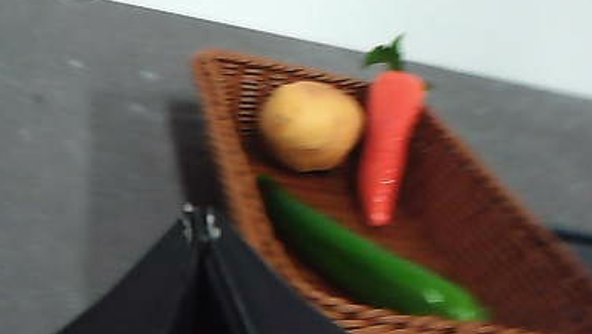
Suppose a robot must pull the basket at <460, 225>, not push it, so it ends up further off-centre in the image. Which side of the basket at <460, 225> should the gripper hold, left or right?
Right.
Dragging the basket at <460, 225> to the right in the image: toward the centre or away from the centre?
Away from the centre.
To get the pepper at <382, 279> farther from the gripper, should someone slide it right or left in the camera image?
Right.
